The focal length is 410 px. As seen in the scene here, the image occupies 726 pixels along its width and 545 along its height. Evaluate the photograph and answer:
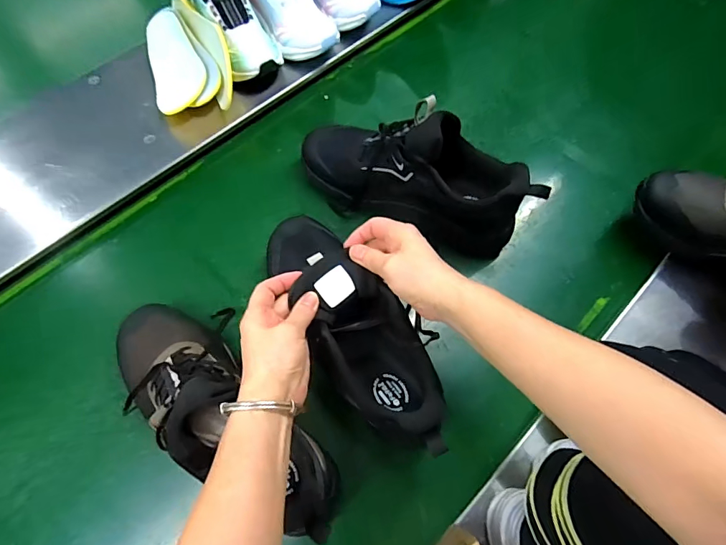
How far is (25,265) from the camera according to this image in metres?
0.513

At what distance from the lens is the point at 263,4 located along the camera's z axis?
61.7cm

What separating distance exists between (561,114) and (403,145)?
345 millimetres

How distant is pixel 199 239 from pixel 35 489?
330 mm

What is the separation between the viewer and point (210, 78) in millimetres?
592

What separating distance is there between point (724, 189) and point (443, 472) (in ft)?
1.493

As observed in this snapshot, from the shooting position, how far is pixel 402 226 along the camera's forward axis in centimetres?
38.1

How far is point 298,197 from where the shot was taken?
1.894 ft

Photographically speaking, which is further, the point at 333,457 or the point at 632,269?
the point at 632,269

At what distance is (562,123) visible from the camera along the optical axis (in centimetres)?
64.2

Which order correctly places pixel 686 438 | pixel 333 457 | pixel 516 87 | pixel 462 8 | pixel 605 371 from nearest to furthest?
pixel 686 438 < pixel 605 371 < pixel 333 457 < pixel 516 87 < pixel 462 8

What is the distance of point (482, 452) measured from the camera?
0.458m

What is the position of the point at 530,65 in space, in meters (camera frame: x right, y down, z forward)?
(0.287, -0.355, 0.697)

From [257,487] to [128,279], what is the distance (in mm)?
366

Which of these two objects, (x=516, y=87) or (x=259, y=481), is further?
(x=516, y=87)

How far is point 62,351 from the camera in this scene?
0.492 metres

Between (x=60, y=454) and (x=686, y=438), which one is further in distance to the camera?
(x=60, y=454)

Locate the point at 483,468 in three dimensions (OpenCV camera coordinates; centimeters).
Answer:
(13.4, 21.8, 45.2)

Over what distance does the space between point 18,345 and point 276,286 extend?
351mm

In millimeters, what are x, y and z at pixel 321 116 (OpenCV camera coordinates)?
(-65, -248, 645)

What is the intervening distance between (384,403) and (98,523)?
331 millimetres

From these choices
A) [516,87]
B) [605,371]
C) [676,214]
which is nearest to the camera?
[605,371]

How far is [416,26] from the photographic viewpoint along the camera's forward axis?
2.395 ft
